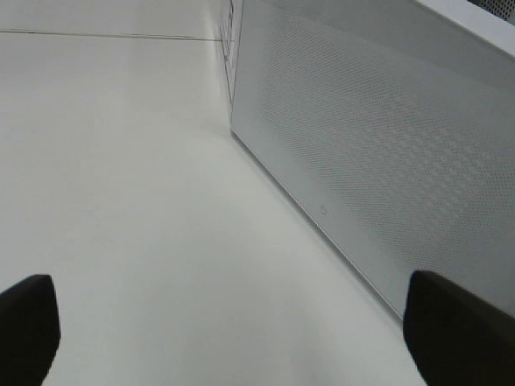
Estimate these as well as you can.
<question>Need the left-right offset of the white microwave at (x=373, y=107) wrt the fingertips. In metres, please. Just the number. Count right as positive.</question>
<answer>0.107</answer>
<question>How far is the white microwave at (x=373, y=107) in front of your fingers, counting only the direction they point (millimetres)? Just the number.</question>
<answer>219</answer>
